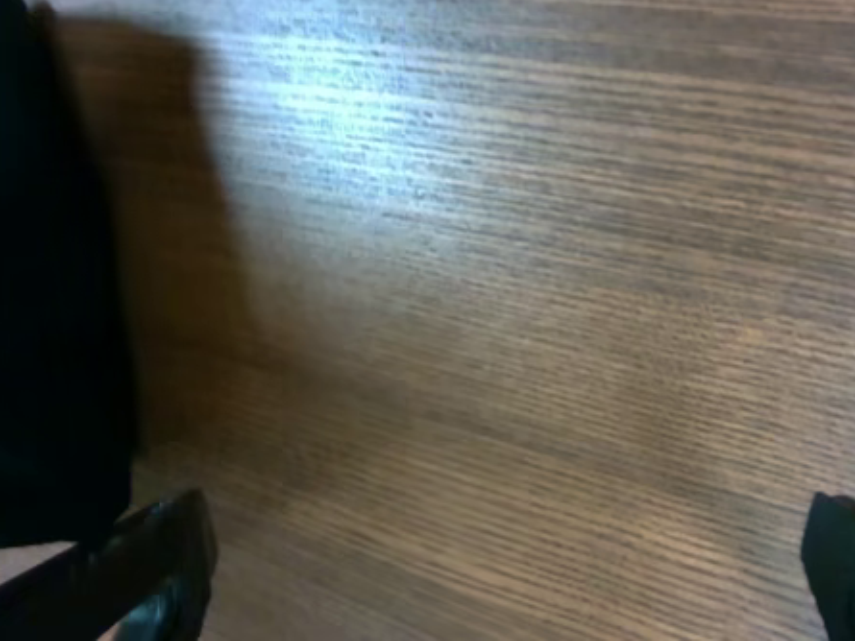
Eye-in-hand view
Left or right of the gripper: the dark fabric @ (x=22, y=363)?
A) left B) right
A
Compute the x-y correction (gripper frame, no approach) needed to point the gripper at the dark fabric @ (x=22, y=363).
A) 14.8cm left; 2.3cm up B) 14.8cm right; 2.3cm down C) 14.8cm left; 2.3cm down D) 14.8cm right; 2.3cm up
C
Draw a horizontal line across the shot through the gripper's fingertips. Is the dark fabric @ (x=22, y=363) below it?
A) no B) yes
A
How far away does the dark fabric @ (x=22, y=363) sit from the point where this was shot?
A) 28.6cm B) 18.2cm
B
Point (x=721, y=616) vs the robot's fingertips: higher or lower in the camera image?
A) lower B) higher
A
